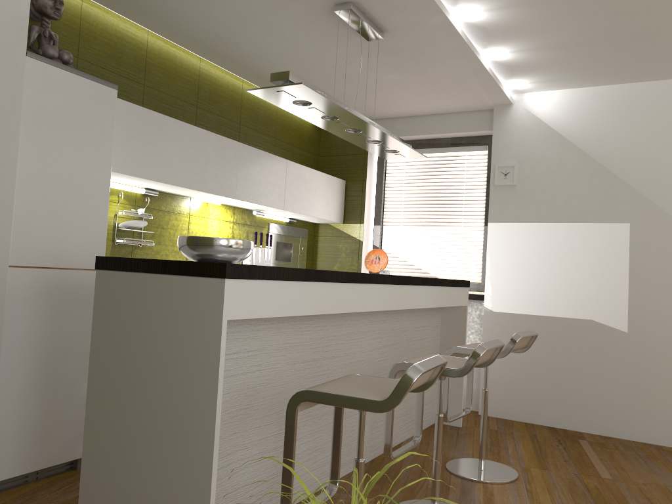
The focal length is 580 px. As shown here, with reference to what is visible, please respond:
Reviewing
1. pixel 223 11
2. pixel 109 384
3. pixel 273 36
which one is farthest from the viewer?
pixel 273 36

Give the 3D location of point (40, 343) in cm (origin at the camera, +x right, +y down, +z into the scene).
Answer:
(-145, 45, 286)

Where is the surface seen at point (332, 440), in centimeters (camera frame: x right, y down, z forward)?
(-1, 73, 225)

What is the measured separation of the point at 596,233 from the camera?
4609 millimetres

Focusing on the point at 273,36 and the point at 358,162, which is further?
the point at 358,162

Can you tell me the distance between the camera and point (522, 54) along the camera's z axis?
13.5 ft

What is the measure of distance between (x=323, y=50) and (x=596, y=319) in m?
2.93

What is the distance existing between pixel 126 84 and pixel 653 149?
3.87 meters

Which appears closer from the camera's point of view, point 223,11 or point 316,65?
point 223,11

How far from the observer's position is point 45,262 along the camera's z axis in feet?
9.40

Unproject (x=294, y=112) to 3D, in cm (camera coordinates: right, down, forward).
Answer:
(-22, -76, 317)

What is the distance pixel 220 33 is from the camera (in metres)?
3.86

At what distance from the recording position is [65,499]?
2707 millimetres

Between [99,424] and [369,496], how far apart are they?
4.69ft

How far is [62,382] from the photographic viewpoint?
2.97 meters

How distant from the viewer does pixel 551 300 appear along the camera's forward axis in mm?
4740

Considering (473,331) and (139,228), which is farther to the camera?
(473,331)

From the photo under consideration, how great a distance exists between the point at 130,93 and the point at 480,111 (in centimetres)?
300

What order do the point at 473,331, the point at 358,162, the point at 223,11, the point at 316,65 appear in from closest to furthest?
the point at 223,11 < the point at 316,65 < the point at 473,331 < the point at 358,162

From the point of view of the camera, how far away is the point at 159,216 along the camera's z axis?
4.12 m

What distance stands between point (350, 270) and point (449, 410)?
178 cm

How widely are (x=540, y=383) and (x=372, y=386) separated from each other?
3.20 metres

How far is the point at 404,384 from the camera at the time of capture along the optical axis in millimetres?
1751
